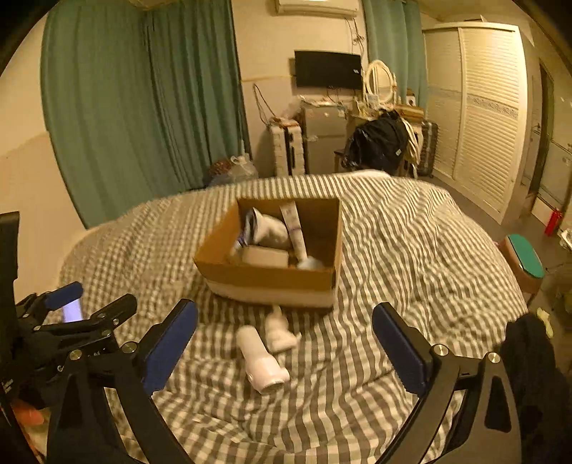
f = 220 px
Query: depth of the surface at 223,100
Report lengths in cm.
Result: It's about 192.8cm away.
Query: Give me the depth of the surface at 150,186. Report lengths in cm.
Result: Looks like 165.9cm.
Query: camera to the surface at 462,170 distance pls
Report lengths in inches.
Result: It's roughly 72.7in from the lens.
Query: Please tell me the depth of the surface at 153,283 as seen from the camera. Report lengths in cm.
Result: Maybe 44.1cm.
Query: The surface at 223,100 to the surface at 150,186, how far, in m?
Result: The distance is about 1.178m.
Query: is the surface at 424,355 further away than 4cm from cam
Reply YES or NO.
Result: YES
